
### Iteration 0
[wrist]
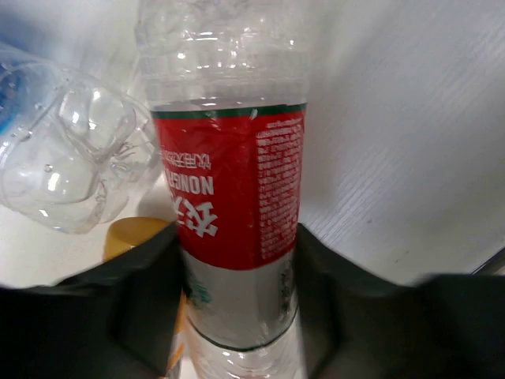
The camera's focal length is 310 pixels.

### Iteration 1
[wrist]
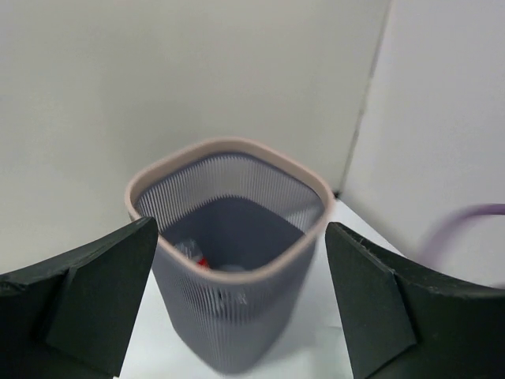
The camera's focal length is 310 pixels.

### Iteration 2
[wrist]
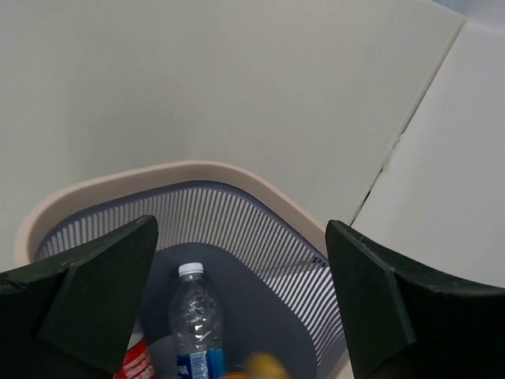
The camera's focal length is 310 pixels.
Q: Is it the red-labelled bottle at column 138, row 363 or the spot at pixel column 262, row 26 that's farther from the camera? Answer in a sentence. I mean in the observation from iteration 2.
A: The spot at pixel column 262, row 26 is deeper.

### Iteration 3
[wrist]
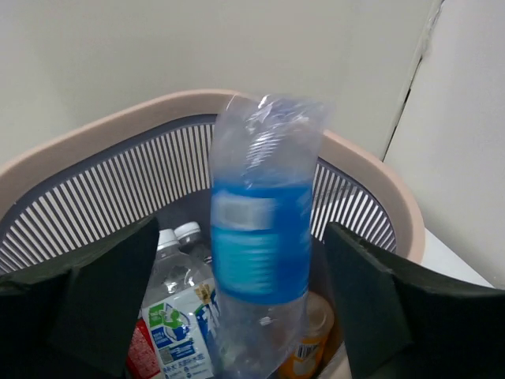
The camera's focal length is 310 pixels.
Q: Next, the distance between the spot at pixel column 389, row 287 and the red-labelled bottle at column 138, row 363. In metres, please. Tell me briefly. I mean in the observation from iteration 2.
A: Roughly 0.308 m.
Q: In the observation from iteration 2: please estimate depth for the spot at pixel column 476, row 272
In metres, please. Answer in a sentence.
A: That's 0.507 m.
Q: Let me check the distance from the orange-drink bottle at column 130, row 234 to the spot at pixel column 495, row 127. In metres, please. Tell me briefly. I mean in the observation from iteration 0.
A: Just about 0.179 m.
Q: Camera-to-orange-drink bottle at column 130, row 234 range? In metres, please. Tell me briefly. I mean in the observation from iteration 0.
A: Approximately 0.154 m.
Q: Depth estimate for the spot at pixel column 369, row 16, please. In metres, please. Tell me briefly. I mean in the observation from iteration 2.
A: About 0.447 m from the camera.
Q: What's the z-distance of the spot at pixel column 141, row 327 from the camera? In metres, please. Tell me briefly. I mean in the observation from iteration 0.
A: 0.085 m from the camera.
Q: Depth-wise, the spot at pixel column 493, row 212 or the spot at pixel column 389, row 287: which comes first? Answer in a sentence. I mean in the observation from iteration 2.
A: The spot at pixel column 389, row 287 is closest.
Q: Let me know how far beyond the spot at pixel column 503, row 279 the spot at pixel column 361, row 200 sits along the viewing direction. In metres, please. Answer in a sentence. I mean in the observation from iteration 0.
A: Depth difference is 0.128 m.
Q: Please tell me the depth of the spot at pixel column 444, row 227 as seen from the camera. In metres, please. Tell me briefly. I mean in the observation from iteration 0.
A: About 0.159 m from the camera.
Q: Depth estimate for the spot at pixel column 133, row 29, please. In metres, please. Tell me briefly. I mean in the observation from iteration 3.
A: About 0.326 m.
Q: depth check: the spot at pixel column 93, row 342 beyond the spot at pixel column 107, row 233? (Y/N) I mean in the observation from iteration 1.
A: N
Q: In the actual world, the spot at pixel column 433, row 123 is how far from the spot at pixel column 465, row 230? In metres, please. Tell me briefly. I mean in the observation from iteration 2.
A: Roughly 0.201 m in a straight line.
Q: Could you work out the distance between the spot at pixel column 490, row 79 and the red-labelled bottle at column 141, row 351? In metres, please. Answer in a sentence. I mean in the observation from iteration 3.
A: I get 0.572 m.
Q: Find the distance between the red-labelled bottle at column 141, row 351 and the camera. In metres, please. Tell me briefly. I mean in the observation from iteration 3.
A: 0.270 m.
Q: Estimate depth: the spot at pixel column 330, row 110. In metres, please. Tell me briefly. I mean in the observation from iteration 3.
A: Roughly 0.528 m.
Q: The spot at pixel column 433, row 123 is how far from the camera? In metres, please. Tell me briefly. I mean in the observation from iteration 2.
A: About 0.571 m from the camera.
